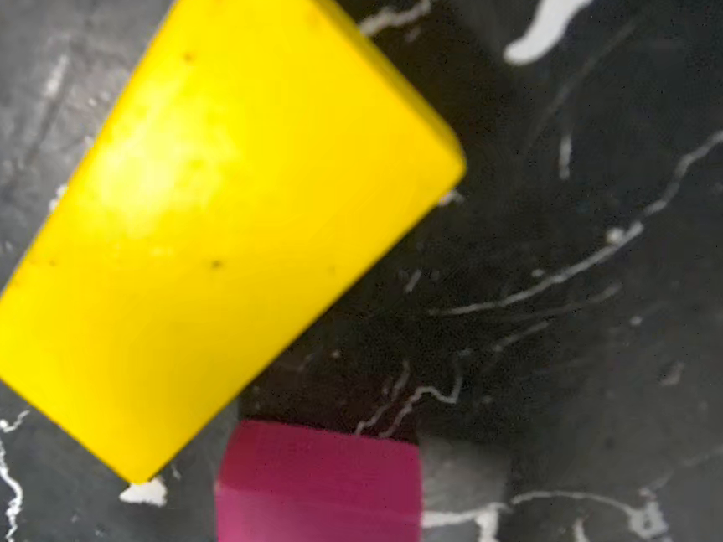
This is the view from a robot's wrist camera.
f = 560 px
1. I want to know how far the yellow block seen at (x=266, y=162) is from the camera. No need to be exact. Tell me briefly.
From the viewpoint of this photo, the yellow block seen at (x=266, y=162) is 56 millimetres away.
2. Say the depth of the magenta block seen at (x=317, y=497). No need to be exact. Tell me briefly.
The depth of the magenta block seen at (x=317, y=497) is 77 millimetres.
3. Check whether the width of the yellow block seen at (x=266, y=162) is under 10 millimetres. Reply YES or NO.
NO
